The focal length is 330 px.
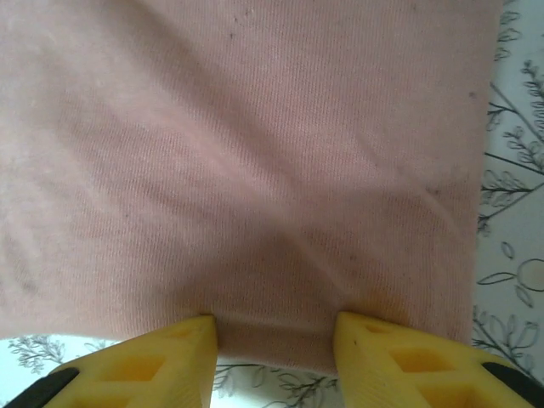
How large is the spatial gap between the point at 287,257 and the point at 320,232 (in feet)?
0.038

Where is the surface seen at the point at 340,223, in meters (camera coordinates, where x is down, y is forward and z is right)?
(0.006, 0.092, 0.018)

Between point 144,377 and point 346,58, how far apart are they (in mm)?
97

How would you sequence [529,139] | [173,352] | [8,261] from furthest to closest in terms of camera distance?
[8,261] > [529,139] > [173,352]

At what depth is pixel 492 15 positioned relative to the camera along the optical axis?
92mm

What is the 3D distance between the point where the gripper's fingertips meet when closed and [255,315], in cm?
0.8

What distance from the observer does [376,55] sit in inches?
3.78

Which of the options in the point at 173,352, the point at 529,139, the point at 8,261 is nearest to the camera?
the point at 173,352

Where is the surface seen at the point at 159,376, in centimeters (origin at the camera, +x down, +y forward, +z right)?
(3.2, 6.1, -2.1)

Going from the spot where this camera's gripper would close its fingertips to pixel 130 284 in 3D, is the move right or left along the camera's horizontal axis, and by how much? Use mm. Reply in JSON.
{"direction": "left", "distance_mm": 45}

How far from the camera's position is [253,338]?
3.81 inches

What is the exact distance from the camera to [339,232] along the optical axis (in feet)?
0.301

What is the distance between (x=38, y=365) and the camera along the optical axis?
0.120m

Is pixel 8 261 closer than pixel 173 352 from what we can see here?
No

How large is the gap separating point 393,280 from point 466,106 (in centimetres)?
5.3

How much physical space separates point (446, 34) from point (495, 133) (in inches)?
1.25

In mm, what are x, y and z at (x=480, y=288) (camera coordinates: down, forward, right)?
(24, 92, 58)

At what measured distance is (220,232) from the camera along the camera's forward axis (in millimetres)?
99

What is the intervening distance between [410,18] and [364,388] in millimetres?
100

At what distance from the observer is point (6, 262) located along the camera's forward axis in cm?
11.1

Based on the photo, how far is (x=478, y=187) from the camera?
9.2cm

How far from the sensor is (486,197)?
0.092 m

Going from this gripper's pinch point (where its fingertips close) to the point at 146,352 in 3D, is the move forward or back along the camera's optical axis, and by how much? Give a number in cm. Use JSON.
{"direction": "back", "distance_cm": 2.3}

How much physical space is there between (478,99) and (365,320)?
6.8cm

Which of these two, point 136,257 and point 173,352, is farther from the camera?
point 136,257

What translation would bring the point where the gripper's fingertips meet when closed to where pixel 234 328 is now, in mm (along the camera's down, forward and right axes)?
(1, 4, -13)
